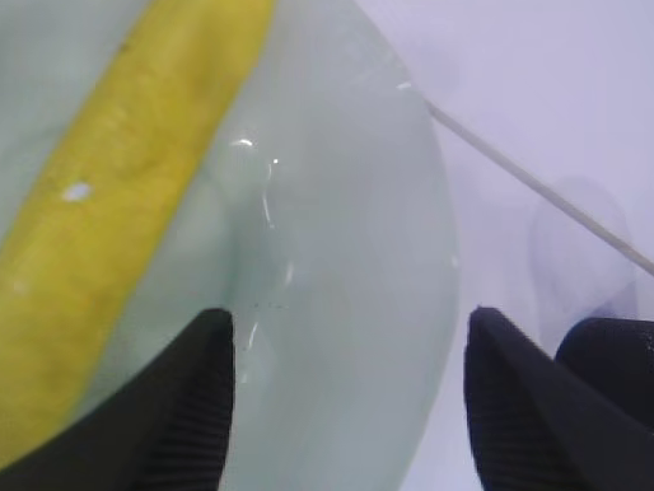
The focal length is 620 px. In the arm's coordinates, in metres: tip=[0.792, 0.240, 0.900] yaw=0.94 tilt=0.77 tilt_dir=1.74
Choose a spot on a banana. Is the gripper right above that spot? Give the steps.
Banana: pixel (87, 232)
Spot straight below the gripper: (159, 322)
Error right in the picture ≈ -0.035 m
Error up in the picture ≈ 0.026 m
Picture right, in the arm's axes = (cos(yaw), sin(yaw)) = (cos(0.94), sin(0.94)) = (0.590, 0.808)
Picture up, in the arm's axes = (-sin(yaw), cos(yaw)) = (-0.808, 0.590)
Move = error right * picture right + error up * picture up = -0.035 * (0.590, 0.808) + 0.026 * (-0.808, 0.590) = (-0.042, -0.013) m
New position = tip + move = (0.792, 0.240) + (-0.042, -0.013) = (0.750, 0.227) m
Distance to move = sqrt((-0.042)^2 + (-0.013)^2) = 0.044 m
Lined up (within 0.02 m)? 0.044 >= 0.02, so no
